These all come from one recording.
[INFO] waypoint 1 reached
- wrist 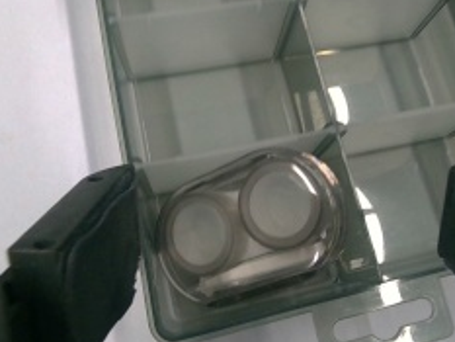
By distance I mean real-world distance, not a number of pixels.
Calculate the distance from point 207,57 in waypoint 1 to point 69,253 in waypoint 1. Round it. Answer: Roughly 12 cm.
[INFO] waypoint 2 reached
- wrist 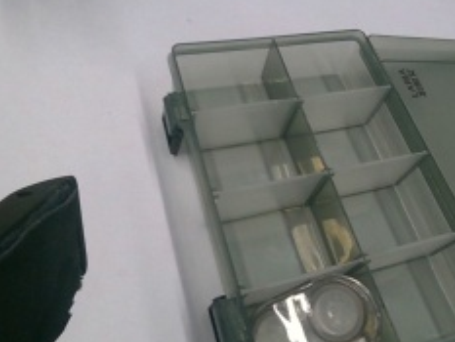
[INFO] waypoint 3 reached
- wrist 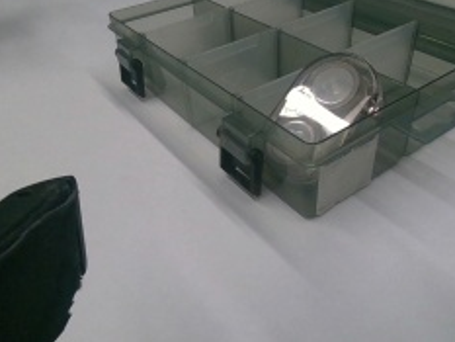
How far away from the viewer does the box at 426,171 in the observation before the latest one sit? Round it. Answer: Roughly 24 cm.
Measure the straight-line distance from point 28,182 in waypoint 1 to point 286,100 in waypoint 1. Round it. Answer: Roughly 10 cm.
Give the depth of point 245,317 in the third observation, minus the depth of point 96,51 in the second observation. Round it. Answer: -14 cm.
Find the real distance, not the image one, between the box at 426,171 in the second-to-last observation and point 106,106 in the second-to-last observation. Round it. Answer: Roughly 20 cm.
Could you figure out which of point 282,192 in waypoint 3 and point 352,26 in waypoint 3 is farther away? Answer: Point 352,26 in waypoint 3.
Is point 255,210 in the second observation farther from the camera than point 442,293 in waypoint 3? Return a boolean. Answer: True
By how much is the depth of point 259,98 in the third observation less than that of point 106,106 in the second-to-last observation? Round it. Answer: 8 cm.
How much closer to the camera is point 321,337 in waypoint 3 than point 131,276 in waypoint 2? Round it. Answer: 8 cm.
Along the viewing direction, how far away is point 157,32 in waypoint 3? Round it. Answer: Roughly 25 cm.
